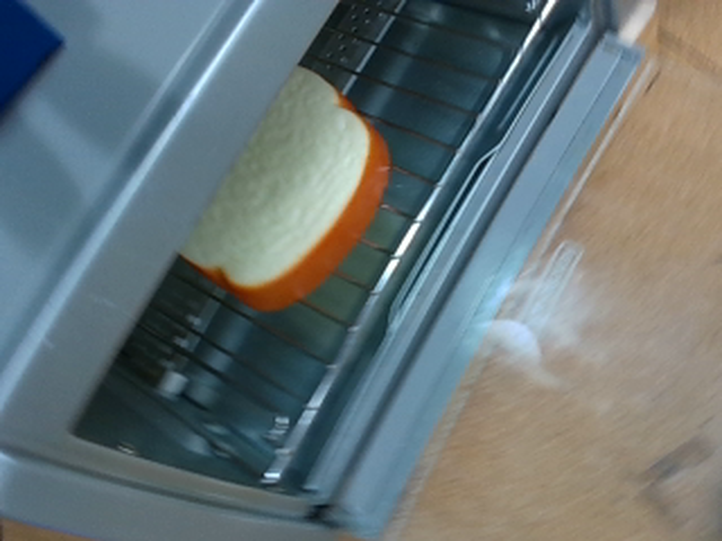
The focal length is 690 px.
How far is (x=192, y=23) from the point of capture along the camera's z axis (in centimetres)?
21.2

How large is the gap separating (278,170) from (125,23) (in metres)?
0.092

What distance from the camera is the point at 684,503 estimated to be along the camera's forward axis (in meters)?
0.335

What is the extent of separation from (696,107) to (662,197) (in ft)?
0.201

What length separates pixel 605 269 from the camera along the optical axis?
1.282 ft

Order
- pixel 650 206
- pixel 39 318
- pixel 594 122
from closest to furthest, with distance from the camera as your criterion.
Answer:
pixel 39 318, pixel 594 122, pixel 650 206

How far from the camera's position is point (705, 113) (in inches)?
15.92

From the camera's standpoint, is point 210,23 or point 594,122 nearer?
point 210,23

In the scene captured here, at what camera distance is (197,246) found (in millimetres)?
301

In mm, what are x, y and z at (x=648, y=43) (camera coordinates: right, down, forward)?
(152, -125, 384)

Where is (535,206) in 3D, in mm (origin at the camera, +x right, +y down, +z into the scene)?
(82, -32, 346)

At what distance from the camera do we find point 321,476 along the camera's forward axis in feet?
1.043

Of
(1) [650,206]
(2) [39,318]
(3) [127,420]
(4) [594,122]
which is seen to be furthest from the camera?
(1) [650,206]

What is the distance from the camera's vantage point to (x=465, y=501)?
0.374 meters

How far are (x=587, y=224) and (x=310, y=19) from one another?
24.2 cm

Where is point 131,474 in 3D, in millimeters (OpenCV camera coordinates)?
(-78, 67, 225)

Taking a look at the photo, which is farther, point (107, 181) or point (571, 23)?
point (571, 23)

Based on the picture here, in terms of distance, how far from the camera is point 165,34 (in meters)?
0.215

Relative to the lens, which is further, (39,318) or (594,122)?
(594,122)

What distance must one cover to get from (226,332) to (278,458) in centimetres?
10.4

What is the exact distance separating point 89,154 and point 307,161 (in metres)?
0.104

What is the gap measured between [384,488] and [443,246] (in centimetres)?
11.8

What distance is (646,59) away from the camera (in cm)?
36.2
